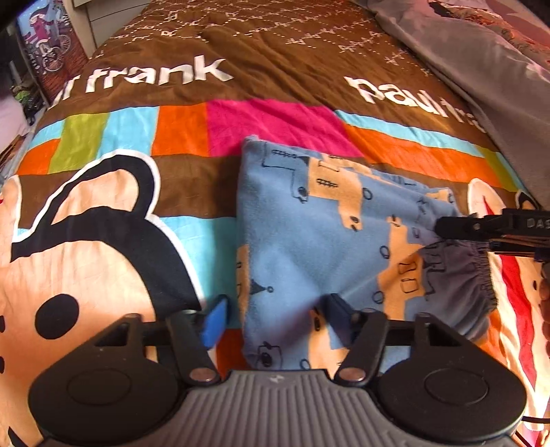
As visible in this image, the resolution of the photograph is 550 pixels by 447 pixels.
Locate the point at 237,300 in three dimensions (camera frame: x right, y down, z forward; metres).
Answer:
(-0.026, 0.041, 0.163)

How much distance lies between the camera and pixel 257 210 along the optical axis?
16.1 centimetres

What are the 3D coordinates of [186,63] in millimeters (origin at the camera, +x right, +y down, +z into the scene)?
(-130, -250, 283)

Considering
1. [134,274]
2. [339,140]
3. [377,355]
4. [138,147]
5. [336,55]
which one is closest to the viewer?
[377,355]

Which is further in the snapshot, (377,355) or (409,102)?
(409,102)

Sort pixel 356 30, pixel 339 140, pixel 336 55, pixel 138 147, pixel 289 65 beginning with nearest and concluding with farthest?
pixel 138 147
pixel 339 140
pixel 289 65
pixel 336 55
pixel 356 30

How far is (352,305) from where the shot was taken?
0.502ft

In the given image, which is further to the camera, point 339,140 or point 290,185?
point 339,140

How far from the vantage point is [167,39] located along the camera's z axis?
0.313 m

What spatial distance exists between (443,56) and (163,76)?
1.972 ft

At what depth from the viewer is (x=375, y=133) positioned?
0.863ft

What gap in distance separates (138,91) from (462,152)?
0.450 metres

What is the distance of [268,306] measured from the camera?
13.7 centimetres

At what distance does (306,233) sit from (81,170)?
216 mm

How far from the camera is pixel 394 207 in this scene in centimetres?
17.5

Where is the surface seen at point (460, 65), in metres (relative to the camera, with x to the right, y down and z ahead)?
(0.413, -0.390, 0.358)

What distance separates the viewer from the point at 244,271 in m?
0.149

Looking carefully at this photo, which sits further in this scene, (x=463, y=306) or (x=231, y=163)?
(x=231, y=163)

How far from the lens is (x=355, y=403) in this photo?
49 mm

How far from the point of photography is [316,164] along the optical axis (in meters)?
0.183

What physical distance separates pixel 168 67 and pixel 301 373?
385 millimetres

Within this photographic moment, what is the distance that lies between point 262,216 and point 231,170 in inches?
2.98
